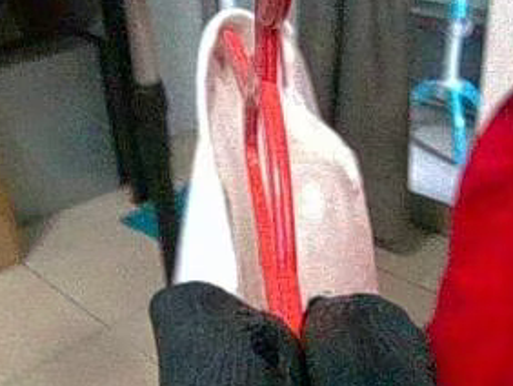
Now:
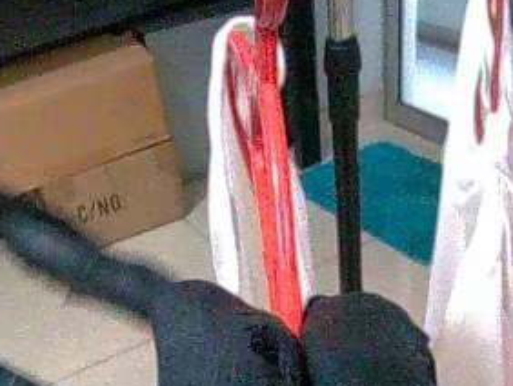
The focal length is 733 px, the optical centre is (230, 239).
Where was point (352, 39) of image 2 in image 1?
[162, 83]
